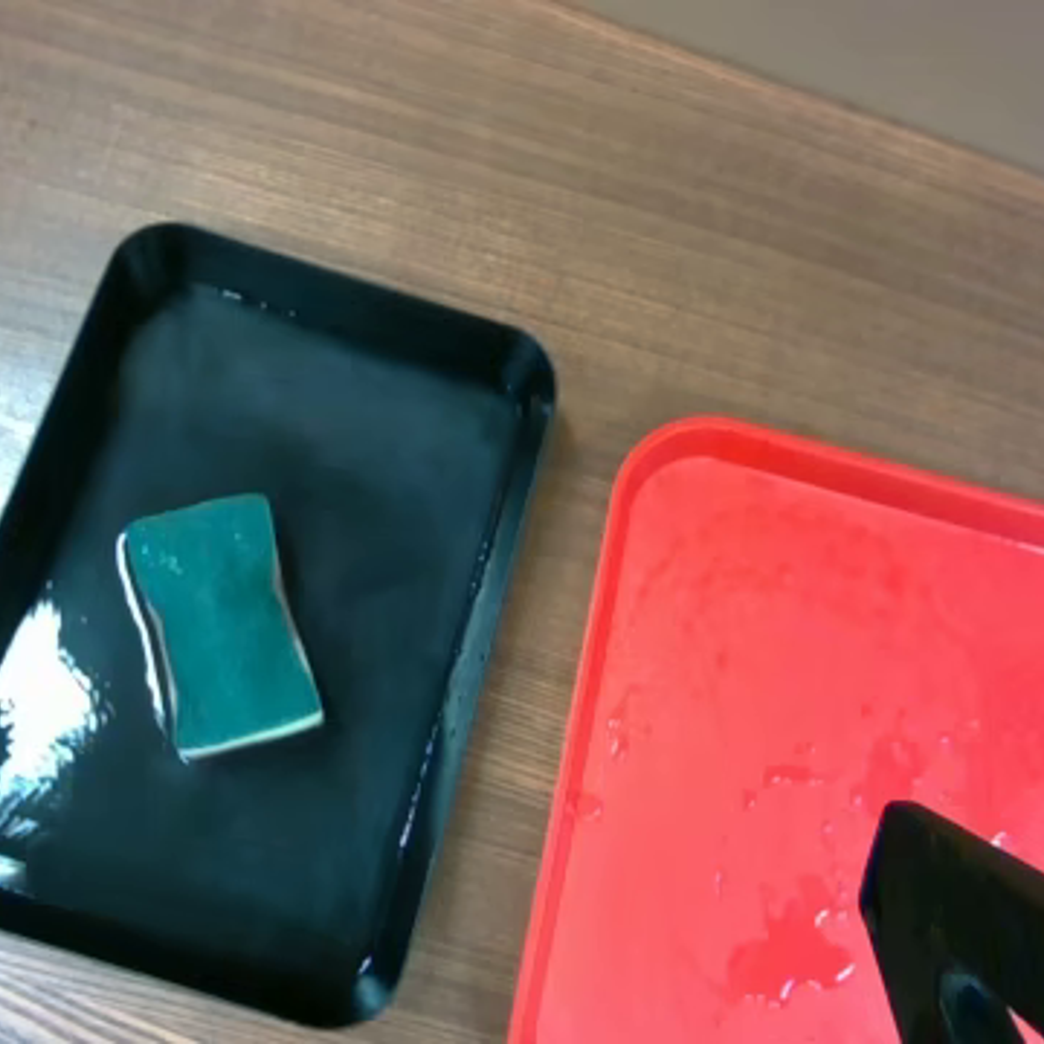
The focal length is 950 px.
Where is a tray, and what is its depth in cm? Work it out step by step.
Position in the image: (271, 378)
Edges: (118, 962), (333, 272)
Size in the image = √((333 - 118)² + (962 - 272)²) = 723 px
True size ≈ 27.9 cm
Distance from the camera = focal length × true size / size in the image = 950 × 27.9 / 723 = 36.7 cm
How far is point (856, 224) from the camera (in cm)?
45.9
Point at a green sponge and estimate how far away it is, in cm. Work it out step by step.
Position in the image: (227, 656)
Edges: (187, 510), (247, 742)
Size in the image = √((247 - 187)² + (742 - 510)²) = 240 px
True size ≈ 8.9 cm
Distance from the camera = focal length × true size / size in the image = 950 × 8.9 / 240 = 35.2 cm
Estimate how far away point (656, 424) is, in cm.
42.1
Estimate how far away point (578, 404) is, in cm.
42.0
